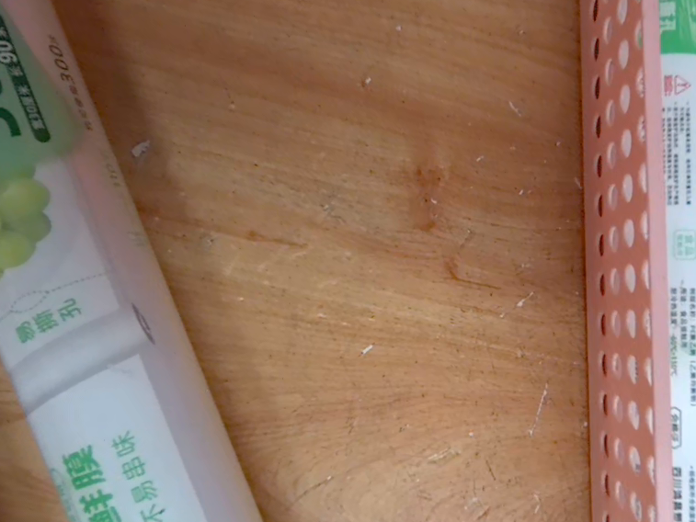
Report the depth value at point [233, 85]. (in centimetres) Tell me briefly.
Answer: The distance from the camera to point [233, 85] is 25.9 cm.
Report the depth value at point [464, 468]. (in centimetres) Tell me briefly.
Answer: The distance from the camera to point [464, 468] is 24.3 cm.
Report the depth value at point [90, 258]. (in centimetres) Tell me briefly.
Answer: The distance from the camera to point [90, 258] is 21.0 cm.
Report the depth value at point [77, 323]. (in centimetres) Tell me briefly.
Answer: The distance from the camera to point [77, 323] is 20.5 cm.
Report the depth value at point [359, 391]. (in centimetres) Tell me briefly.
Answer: The distance from the camera to point [359, 391] is 24.7 cm.
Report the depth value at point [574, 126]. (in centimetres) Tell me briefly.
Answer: The distance from the camera to point [574, 126] is 25.5 cm.
